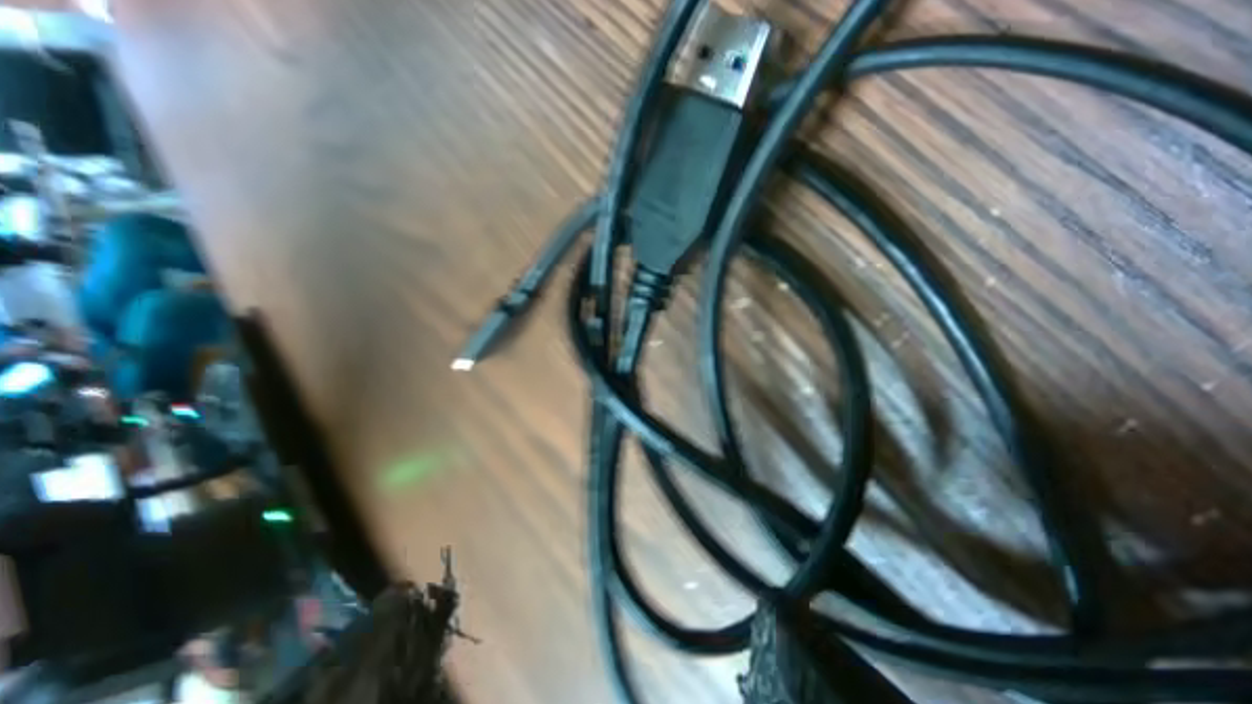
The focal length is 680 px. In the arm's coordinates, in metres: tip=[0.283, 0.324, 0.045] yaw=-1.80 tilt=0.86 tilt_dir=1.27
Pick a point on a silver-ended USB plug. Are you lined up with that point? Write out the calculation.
Silver-ended USB plug: at (703, 57)
Going straight down, the gripper lands at: (817, 490)
Offset right in the image ≈ -0.028 m
Offset up in the image ≈ 0.075 m
Image right, in the arm's axes = (cos(yaw), sin(yaw)) = (cos(-1.80), sin(-1.80)) = (-0.227, -0.974)
Image up, in the arm's axes = (-sin(yaw), cos(yaw)) = (0.974, -0.227)
Move = offset right · image right + offset up · image up = -0.028 · (-0.227, -0.974) + 0.075 · (0.974, -0.227) = (0.079, 0.010) m
Goal = tip + move = (0.283, 0.324) + (0.079, 0.010) = (0.362, 0.334) m
Length of the move = √(0.079² + 0.010²) = 0.080 m
Lined up (within 0.02 m)? 0.080 ≥ 0.02, so no
